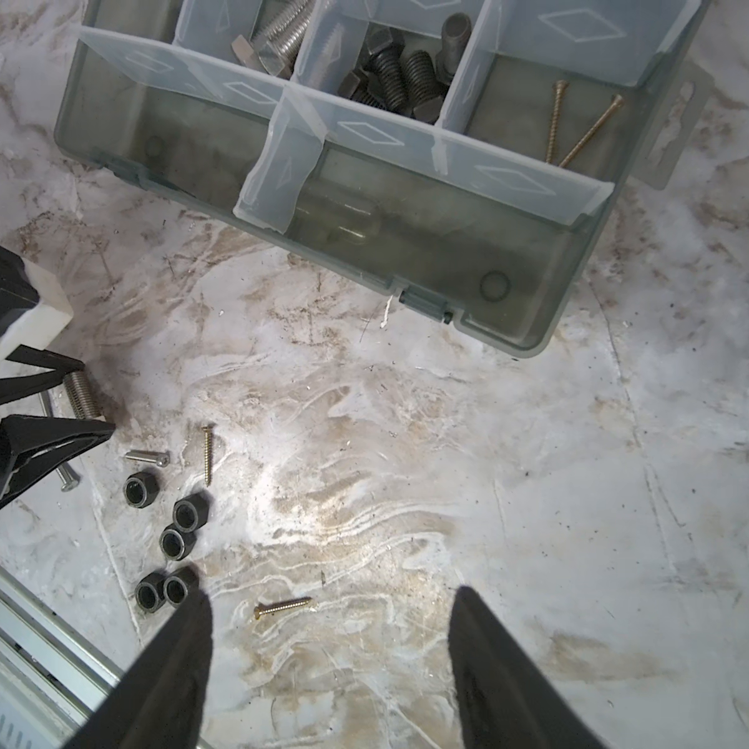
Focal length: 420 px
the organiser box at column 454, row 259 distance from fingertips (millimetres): 187
